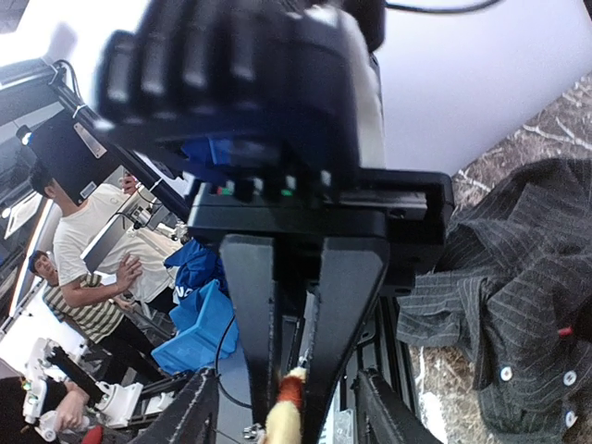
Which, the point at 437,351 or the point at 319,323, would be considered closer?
the point at 319,323

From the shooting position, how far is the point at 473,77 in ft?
1.539

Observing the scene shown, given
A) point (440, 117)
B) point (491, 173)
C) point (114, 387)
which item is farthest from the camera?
point (114, 387)

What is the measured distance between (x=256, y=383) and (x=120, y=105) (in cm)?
9.1

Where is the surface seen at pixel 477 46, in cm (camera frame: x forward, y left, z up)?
(44.0, -34.3, 31.8)

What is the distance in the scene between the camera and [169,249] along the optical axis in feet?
4.131

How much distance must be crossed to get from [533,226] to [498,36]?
0.381 metres

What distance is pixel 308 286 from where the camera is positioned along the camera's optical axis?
126 millimetres

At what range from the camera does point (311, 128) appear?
0.129 ft

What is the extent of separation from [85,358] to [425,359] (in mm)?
3417

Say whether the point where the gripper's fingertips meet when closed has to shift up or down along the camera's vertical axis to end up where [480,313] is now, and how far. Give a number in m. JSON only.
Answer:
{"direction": "down", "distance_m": 0.028}

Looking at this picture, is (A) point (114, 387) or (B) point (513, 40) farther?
(A) point (114, 387)

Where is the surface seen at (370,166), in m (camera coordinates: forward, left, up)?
(0.104, -0.028, 0.019)

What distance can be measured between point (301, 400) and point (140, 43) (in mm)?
101

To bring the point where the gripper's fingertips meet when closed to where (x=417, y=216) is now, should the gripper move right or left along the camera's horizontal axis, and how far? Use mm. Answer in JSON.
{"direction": "right", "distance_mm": 46}

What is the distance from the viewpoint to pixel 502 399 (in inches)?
8.47

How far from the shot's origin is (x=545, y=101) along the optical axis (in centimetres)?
45.2

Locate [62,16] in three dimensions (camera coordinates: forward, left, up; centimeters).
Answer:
(46.2, 48.8, 44.7)

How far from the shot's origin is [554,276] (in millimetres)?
163

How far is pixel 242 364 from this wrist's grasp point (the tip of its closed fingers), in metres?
0.575

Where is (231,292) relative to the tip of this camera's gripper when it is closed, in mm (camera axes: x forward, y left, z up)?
(6, 19, 29)

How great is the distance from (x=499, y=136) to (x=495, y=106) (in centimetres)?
6.0

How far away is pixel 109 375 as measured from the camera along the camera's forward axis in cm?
257.1

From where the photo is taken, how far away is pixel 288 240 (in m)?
0.102

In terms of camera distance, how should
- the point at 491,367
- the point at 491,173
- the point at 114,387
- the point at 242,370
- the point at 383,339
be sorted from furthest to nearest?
1. the point at 114,387
2. the point at 242,370
3. the point at 491,173
4. the point at 383,339
5. the point at 491,367

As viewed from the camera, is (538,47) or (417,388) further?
(538,47)

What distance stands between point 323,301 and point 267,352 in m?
0.024
